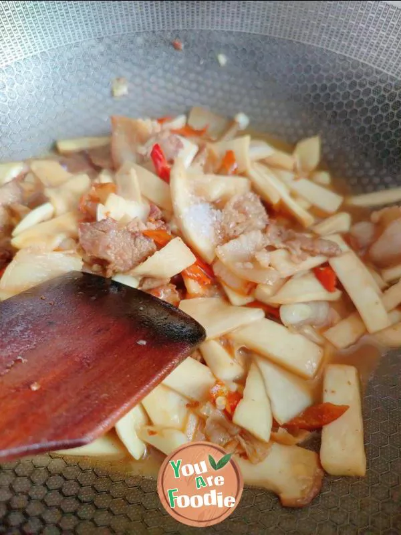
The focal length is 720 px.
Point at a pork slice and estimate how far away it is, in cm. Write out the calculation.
Location: (114, 245)
Edges: (79, 234), (149, 255)
Size in the image = √((149 − 79)² + (255 − 234)²) = 73 px
Real size ≈ 3.7 cm
Distance = focal length × real size ÷ size in the image = 720 × 3.7 ÷ 73 = 36.5 cm
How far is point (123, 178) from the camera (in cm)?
39.3
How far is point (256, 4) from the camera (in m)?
0.430
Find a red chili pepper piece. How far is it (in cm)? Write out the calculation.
Location: (317, 416)
Edges: (282, 426), (349, 406)
Size in the image = √((349 − 282)² + (426 − 406)²) = 70 px
Real size ≈ 3.3 cm
Distance = focal length × real size ÷ size in the image = 720 × 3.3 ÷ 70 = 33.9 cm
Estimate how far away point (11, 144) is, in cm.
42.0
